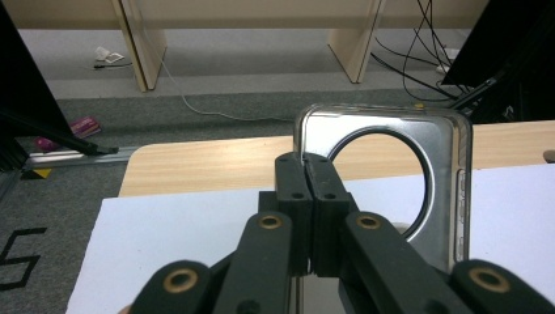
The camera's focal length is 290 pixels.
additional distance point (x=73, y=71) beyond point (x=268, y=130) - 0.9 ft
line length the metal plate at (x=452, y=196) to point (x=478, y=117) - 4.9 ft
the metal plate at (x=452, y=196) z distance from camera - 0.4 ft
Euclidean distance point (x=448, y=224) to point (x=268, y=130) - 4.1 ft
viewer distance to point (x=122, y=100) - 4.8 ft
